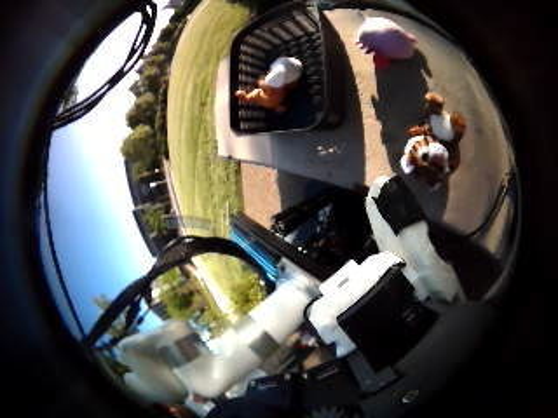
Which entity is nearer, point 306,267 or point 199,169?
point 306,267

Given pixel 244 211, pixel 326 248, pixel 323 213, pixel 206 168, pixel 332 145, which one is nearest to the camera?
pixel 332 145

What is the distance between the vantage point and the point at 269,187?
133.6 centimetres

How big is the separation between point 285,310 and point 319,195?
0.38m

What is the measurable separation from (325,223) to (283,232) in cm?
34.0

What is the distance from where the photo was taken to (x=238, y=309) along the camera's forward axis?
1546mm

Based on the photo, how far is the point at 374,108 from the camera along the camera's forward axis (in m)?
0.20

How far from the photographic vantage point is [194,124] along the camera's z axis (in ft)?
7.74

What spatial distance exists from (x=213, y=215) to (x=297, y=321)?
313.2 cm

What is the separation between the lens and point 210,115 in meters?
1.74

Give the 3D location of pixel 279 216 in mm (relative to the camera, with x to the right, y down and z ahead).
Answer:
(5, 30, 344)

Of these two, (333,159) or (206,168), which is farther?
(206,168)

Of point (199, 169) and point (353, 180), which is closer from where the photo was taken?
point (353, 180)

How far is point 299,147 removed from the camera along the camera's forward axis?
380mm

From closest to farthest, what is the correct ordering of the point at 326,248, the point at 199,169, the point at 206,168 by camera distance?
the point at 326,248 → the point at 206,168 → the point at 199,169

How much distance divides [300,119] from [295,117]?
1.9 cm

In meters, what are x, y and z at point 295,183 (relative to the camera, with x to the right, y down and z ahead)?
(0.148, -0.181, 1.095)

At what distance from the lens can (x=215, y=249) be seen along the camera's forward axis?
0.770 feet

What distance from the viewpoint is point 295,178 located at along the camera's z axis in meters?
1.08

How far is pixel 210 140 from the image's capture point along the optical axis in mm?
1962

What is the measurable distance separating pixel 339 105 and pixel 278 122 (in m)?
0.22

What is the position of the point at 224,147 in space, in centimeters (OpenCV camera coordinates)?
(-30.2, -32.7, 67.4)

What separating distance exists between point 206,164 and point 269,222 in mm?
1854
